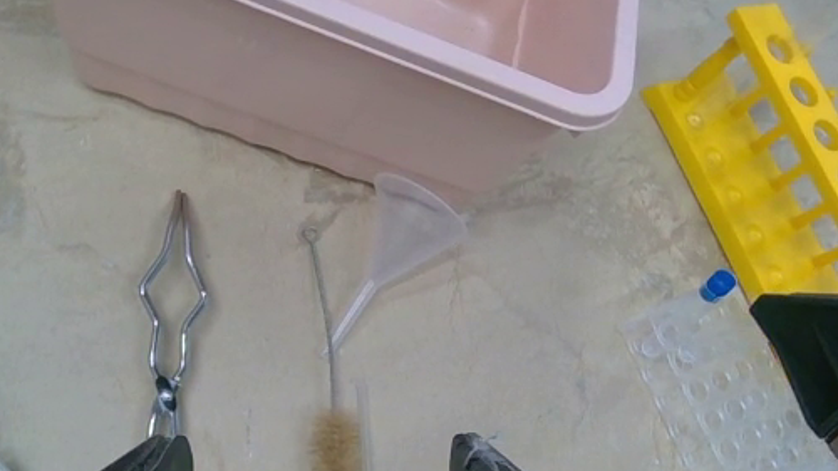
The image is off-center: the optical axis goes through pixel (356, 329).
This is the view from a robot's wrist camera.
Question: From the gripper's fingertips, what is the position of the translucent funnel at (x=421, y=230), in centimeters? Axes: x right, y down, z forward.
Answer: [4.7, -8.4, 28.9]

